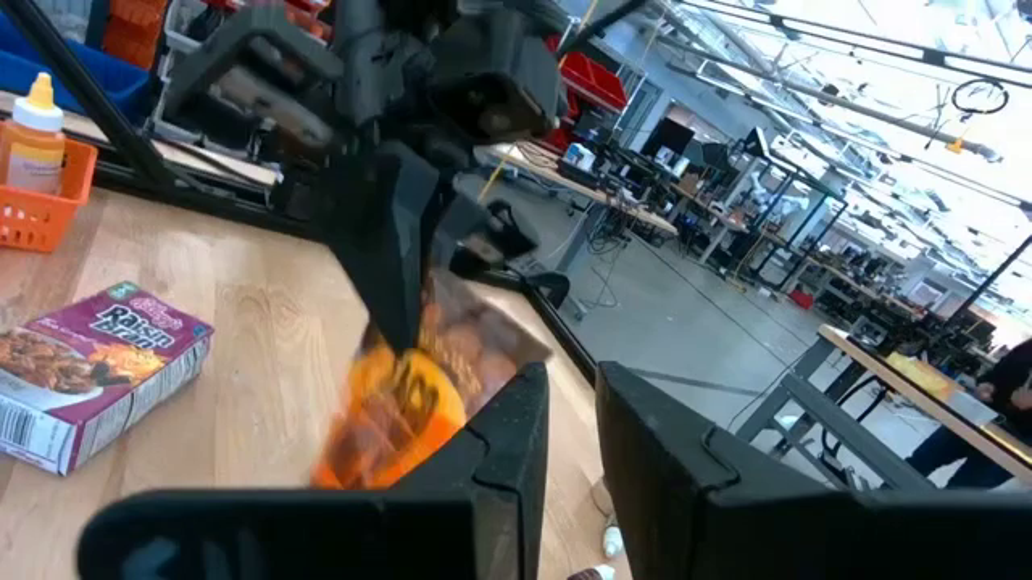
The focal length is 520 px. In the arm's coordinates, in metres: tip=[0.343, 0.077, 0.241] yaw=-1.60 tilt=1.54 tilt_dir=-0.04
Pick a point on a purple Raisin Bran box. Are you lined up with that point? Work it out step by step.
Purple Raisin Bran box: at (102, 356)
Spot straight below the gripper: below the picture
Gap right in the picture ≈ -0.191 m
Gap up in the picture ≈ 0.170 m
Picture right, in the arm's axes = (cos(yaw), sin(yaw)) = (cos(-1.60), sin(-1.60)) = (-0.029, -1.000)
Picture up, in the arm's axes = (-sin(yaw), cos(yaw)) = (1.000, -0.029)
Move = gap right × picture right + gap up × picture up = -0.191 × (-0.029, -1.000) + 0.170 × (1.000, -0.029) = (0.176, 0.186) m
New position = tip + move = (0.343, 0.077) + (0.176, 0.186) = (0.519, 0.263) m
Length of the move = √(0.176² + 0.186²) = 0.256 m
Lined up (within 0.02 m)? 0.256 ≥ 0.02, so no
